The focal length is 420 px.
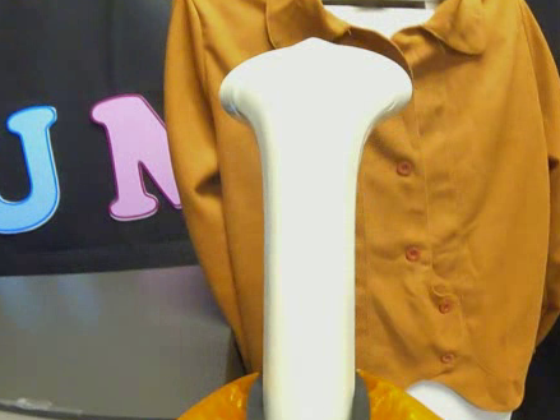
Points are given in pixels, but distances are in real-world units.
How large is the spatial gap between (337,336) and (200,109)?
316mm

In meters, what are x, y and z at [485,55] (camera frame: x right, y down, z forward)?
(0.209, -0.183, 0.366)

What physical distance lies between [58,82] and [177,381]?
2.611 ft

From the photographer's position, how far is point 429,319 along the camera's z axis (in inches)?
16.13

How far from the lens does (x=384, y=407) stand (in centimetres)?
10.6

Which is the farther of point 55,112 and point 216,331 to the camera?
point 55,112

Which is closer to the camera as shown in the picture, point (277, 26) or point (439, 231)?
point (277, 26)

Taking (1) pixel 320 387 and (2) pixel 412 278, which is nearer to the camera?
(1) pixel 320 387

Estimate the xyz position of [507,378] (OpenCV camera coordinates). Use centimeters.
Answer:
(27.4, 24.2, 42.1)

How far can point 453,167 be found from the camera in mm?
390

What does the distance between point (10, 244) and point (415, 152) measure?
95.3 cm

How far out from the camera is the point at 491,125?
0.381 m

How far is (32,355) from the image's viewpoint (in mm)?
369

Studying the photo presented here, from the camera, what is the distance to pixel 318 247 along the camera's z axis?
0.412ft

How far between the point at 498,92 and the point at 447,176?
11.8cm

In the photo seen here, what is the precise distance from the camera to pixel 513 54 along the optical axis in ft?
1.206

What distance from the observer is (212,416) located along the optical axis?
106 millimetres

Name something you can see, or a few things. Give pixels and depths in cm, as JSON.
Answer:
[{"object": "white garment steamer", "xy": [309, 261], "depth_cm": 12.4}, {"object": "orange shirt", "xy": [444, 183], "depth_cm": 39.3}, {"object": "grey cabinet", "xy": [60, 349], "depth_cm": 38.1}]
